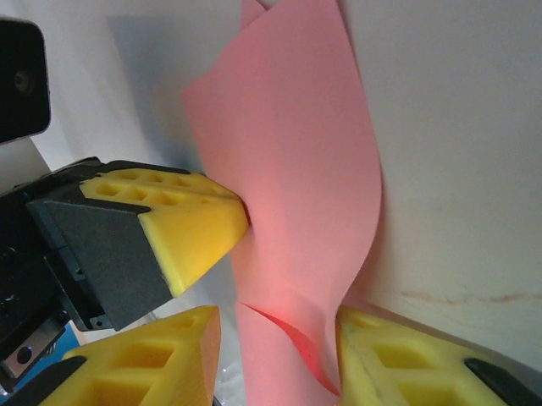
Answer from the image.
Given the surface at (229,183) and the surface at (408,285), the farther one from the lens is the surface at (229,183).
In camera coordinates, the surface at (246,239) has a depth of 0.146 m.
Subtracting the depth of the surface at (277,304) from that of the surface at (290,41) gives -0.054 m.
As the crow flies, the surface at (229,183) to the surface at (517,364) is 0.107 m.
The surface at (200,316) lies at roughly 0.082 m from the camera.
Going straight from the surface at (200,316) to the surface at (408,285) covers 0.051 m.
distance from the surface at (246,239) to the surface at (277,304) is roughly 0.031 m
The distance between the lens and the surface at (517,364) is 0.065 m.
